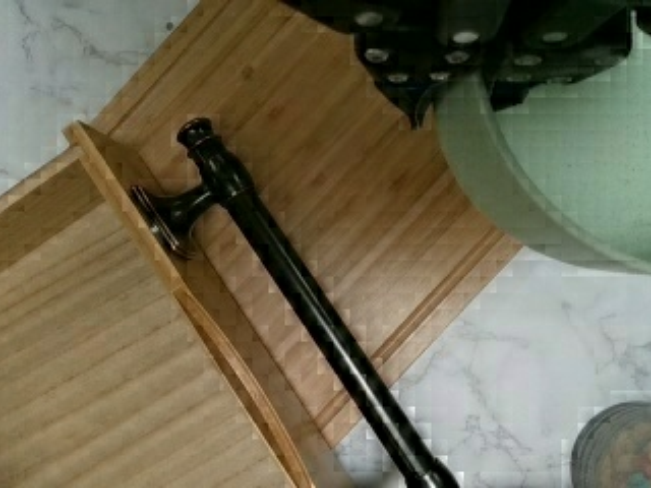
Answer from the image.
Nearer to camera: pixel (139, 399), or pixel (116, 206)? Pixel (116, 206).
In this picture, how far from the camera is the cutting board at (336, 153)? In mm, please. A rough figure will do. 462 mm.
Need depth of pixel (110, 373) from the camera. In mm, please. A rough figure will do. 449 mm.
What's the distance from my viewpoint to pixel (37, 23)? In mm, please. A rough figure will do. 502 mm.
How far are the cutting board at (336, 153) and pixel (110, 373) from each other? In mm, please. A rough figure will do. 227 mm.
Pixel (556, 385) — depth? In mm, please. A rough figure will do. 462 mm.
